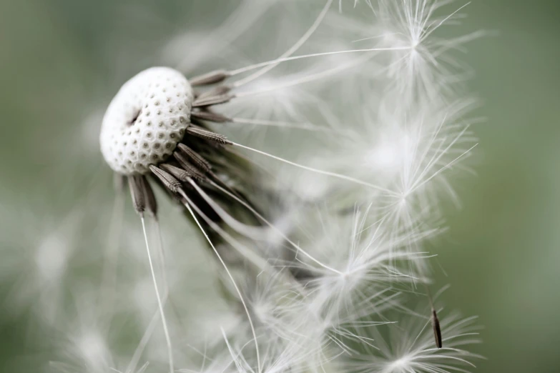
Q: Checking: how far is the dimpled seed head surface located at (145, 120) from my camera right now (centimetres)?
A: 5.4 centimetres
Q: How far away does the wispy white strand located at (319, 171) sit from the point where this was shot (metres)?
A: 0.055 metres
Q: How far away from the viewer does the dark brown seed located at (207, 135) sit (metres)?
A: 0.054 metres
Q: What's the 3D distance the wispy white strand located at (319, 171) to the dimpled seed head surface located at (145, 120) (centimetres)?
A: 1.1 centimetres
